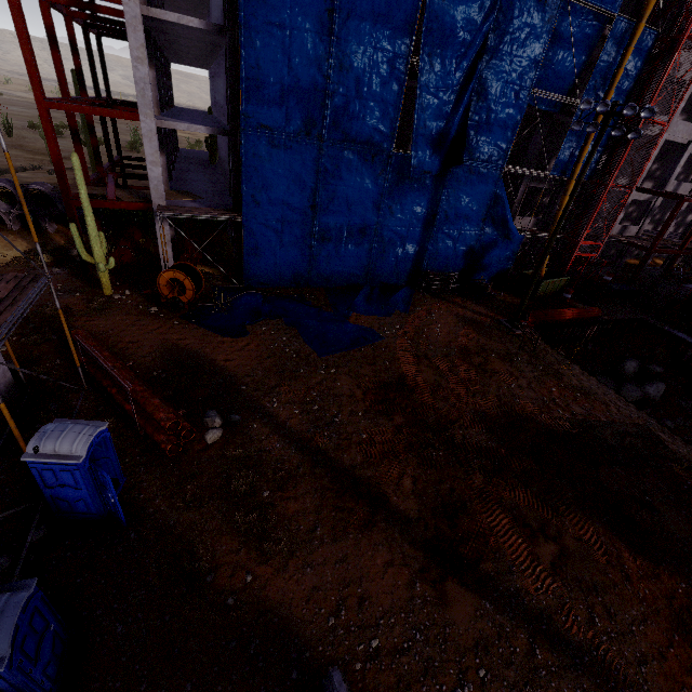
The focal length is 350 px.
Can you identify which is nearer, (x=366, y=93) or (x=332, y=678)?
(x=332, y=678)

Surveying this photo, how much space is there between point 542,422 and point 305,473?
9915 millimetres

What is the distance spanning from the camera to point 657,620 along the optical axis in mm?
8406

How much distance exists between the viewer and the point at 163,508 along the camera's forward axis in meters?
8.95

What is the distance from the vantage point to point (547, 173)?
76.8 ft

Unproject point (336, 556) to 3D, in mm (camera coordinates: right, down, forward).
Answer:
(-228, 5214, 8578)

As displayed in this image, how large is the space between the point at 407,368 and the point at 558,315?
13159 millimetres

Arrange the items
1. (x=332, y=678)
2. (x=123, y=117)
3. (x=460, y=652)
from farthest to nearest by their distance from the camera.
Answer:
(x=123, y=117), (x=460, y=652), (x=332, y=678)

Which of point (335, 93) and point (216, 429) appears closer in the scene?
point (216, 429)

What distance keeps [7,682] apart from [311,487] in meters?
6.47

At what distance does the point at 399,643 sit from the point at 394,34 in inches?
888

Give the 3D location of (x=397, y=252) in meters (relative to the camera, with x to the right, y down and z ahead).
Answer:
(3.35, -6.10, 22.58)

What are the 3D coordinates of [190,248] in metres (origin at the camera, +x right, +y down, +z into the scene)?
(-9.47, -5.97, 21.11)

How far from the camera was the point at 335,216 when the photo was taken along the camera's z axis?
19.9m

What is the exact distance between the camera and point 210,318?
17.0 metres

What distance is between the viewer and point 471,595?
8.28 m

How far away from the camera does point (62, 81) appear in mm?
17344

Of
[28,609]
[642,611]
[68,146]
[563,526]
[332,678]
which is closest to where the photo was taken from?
[28,609]

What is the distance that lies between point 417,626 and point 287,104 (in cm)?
1991

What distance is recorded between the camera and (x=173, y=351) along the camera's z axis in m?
14.4

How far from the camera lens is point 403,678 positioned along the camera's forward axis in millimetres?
6840

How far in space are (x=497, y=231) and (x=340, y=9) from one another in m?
15.9

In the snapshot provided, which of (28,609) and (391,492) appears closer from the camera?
(28,609)
